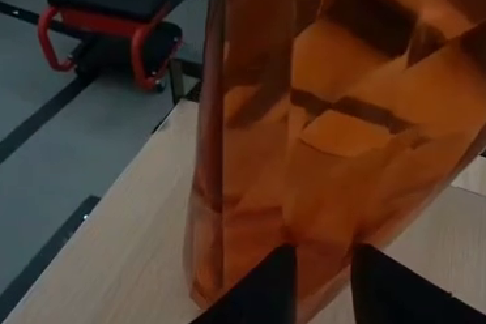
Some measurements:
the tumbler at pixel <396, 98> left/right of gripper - Right.
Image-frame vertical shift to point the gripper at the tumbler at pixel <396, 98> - Up.
